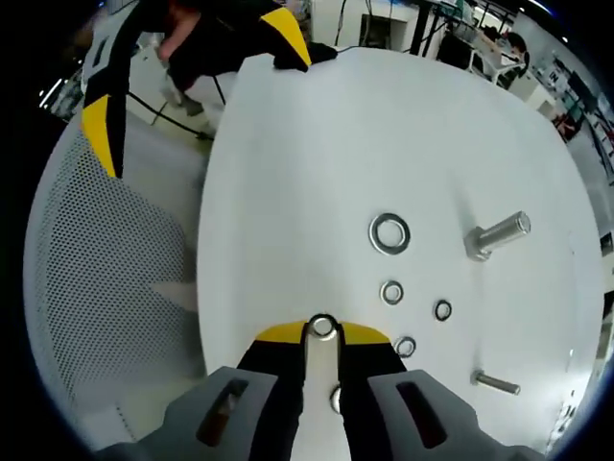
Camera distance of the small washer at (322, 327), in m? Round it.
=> 0.12 m.
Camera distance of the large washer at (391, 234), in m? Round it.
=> 0.15 m.
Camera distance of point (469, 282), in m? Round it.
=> 0.13 m.
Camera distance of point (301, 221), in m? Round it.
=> 0.16 m.
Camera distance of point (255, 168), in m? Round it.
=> 0.17 m.
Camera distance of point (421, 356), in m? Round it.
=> 0.12 m.
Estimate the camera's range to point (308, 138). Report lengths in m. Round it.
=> Point (308, 138) sits about 0.18 m away.
